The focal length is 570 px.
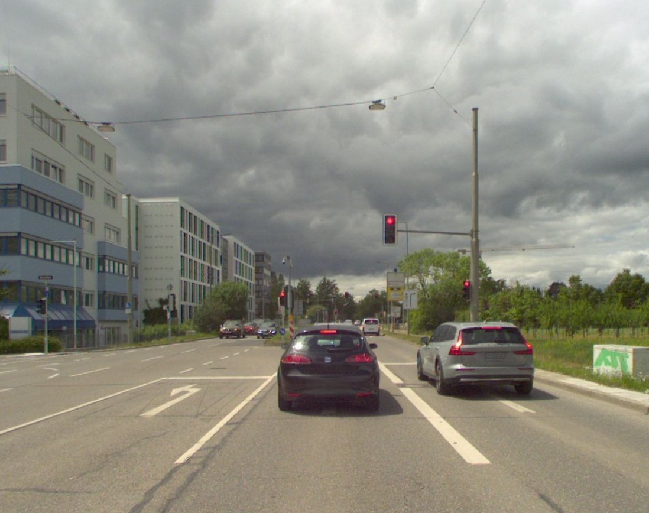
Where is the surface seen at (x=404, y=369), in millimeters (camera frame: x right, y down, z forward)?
(2474, 3482, 17463)

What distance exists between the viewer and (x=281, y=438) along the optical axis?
718 centimetres

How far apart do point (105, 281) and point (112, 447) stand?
5586 cm

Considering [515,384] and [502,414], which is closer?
[502,414]

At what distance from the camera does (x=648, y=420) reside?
319 inches

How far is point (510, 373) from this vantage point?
1047 cm

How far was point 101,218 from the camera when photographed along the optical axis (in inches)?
2399

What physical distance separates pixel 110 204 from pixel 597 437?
63164 mm

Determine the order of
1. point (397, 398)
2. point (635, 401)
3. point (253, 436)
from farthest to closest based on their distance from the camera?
point (397, 398) → point (635, 401) → point (253, 436)

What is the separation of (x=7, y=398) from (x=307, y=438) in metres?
7.97

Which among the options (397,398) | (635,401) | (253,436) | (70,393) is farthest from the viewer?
(70,393)

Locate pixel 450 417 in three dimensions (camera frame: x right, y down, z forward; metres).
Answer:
(1.94, 2.47, 8.63)

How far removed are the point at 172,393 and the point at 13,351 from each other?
26635 mm

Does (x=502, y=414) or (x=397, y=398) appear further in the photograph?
(x=397, y=398)

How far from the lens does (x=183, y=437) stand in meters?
7.36

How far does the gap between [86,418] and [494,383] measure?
739cm

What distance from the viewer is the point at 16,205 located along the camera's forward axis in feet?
146

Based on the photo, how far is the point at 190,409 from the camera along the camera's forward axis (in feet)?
31.8

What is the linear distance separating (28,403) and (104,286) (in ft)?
166

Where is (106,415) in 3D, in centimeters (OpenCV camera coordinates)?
(-363, 262, 931)

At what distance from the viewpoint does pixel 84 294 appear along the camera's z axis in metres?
56.3

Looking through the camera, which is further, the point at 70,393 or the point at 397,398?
the point at 70,393

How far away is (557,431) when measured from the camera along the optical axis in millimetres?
7452
